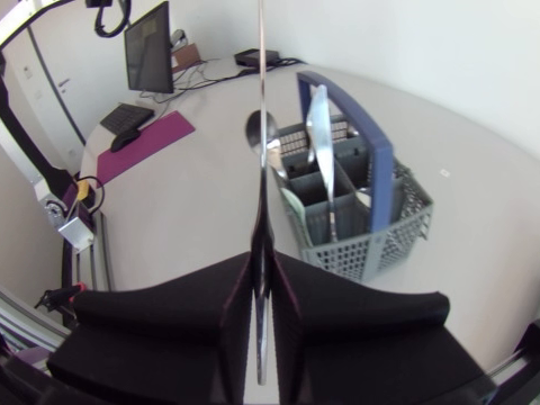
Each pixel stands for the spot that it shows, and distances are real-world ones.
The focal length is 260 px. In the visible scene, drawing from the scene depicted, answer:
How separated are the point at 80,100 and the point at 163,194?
7.881 ft

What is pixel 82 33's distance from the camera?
1517 mm

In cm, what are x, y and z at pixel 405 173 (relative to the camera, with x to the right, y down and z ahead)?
(16.1, -3.2, 27.2)

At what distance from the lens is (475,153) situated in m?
0.420

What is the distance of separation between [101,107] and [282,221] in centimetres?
259.7

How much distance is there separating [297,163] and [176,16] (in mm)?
2563

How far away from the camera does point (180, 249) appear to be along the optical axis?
0.414 m

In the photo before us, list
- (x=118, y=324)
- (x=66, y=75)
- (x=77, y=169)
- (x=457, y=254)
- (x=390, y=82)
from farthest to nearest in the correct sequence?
1. (x=77, y=169)
2. (x=66, y=75)
3. (x=390, y=82)
4. (x=457, y=254)
5. (x=118, y=324)

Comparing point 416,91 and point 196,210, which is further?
point 416,91

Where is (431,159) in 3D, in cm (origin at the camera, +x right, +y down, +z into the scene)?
(32.6, -8.3, 43.7)

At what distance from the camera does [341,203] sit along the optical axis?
0.277 meters

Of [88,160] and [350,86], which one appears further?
[88,160]

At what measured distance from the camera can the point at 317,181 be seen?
12.54 inches

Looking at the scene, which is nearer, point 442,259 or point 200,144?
point 442,259

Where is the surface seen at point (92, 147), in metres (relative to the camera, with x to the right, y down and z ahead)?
(-0.741, -0.219, 0.867)

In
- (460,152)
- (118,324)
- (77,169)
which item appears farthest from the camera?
(77,169)

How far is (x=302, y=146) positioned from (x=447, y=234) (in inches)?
10.84

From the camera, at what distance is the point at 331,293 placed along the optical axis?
5.6cm

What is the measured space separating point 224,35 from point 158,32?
2.599ft

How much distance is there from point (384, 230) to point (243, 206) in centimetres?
28.0

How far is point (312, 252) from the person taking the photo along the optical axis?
9.21 inches

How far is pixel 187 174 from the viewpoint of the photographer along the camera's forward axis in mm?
561

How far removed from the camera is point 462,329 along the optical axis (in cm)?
22.5
